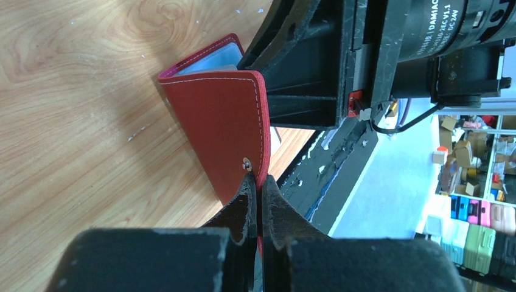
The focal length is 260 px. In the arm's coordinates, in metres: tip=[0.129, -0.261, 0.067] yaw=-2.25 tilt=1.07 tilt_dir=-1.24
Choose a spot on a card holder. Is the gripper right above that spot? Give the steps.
Card holder: at (217, 98)
Where the gripper would land: (224, 172)
Error right in the picture ≈ -0.028 m
Error up in the picture ≈ 0.043 m
Picture right, in the arm's axes = (cos(yaw), sin(yaw)) = (cos(-2.25), sin(-2.25)) = (-0.628, -0.778)
Picture up, in the arm's axes = (-sin(yaw), cos(yaw)) = (0.778, -0.628)
Move = error right * picture right + error up * picture up = -0.028 * (-0.628, -0.778) + 0.043 * (0.778, -0.628) = (0.051, -0.005) m
Goal = tip + move = (0.129, -0.261) + (0.051, -0.005) = (0.180, -0.266) m
Distance to move = sqrt(0.051^2 + (-0.005)^2) = 0.051 m
Lined up (within 0.02 m)? 0.051 >= 0.02, so no
